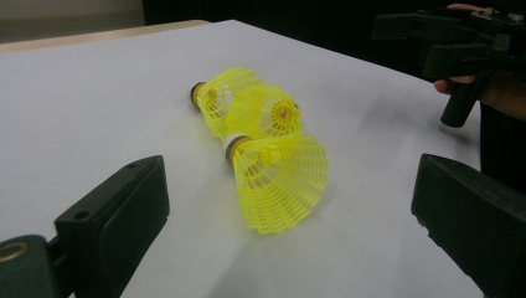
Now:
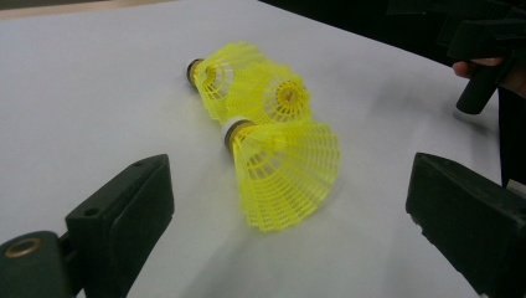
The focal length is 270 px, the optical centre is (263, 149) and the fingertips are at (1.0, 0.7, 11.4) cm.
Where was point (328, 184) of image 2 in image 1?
[318, 191]
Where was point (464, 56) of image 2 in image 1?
[438, 75]
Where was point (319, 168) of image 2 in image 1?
[310, 177]
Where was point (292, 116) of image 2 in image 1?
[286, 131]
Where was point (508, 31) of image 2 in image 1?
[472, 53]
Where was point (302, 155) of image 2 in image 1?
[295, 166]
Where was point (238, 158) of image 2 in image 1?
[238, 169]
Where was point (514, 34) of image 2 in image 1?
[478, 56]
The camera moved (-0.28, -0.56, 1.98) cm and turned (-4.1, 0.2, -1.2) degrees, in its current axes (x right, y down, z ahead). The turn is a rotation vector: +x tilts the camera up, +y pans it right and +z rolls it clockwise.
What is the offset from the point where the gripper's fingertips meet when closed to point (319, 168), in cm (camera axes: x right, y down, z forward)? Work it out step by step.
Match in image 1: (310, 177)
Lens distortion: small, but the shift is too small to rely on once the turn is undone
Depth by eye ≈ 16.6 cm
Right of the camera = (x − centre x) × depth ÷ focal length = (319 − 263) × 16.6 ÷ 270 = 3.4 cm
Down from the camera = (y − centre y) × depth ÷ focal length = (168 − 149) × 16.6 ÷ 270 = 1.2 cm
Offset = (right, down, depth) − fingertips = (3.4, 1.2, 16.6) − (1.0, 0.7, 11.4) = (2.4, 0.5, 5.2) cm
Would the fingertips close on that exact spot? no
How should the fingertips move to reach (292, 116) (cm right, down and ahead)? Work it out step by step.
Match in image 1: (286, 131)
Lens distortion: small
With the camera's turn undone = (286, 131) rotated by (4.1, -0.2, 1.2) degrees = (286, 112)
Parallax in x = 286 − 292 = -6 px, too small to triangulate
Depth by eye ≈ 22.8 cm
Right of the camera = (x − centre x) × depth ÷ focal length = (292 − 263) × 22.8 ÷ 270 = 2.4 cm
Down from the camera = (y − centre y) × depth ÷ focal length = (116 − 149) × 22.8 ÷ 270 = -2.8 cm
Offset = (right, down, depth) − fingertips = (2.4, -2.8, 22.8) − (1.0, 0.7, 11.4) = (1.4, -3.5, 11.4) cm
Would the fingertips close on that exact spot? no
